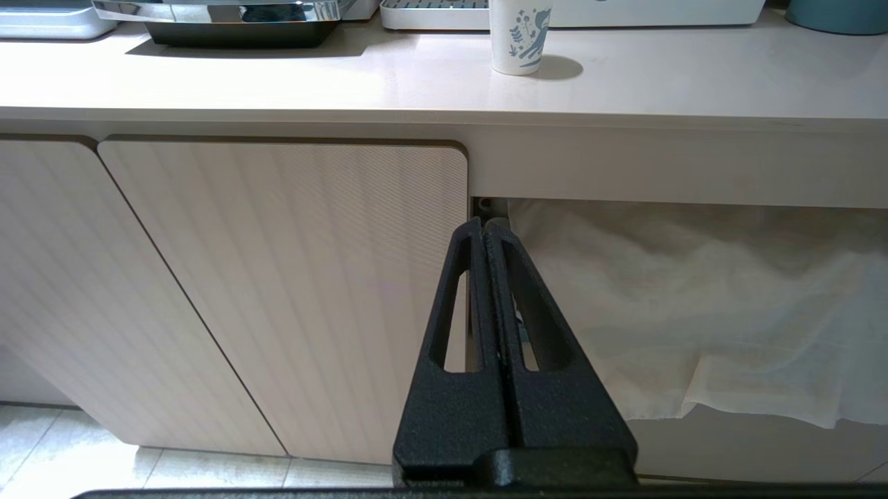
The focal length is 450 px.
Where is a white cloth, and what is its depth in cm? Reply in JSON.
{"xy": [723, 299], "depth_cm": 70.4}
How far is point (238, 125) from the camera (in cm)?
45.5
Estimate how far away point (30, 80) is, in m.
0.505
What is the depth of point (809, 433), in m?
0.805
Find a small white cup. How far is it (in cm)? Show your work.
Location: (519, 46)
Edge pixels: (491, 37), (545, 37)
Span in the image = 545 − 491 = 54 px
Real span ≈ 5.5 cm
Depth = focal length × real span ÷ span in the image = 450 × 5.5 ÷ 54 = 45.8 cm
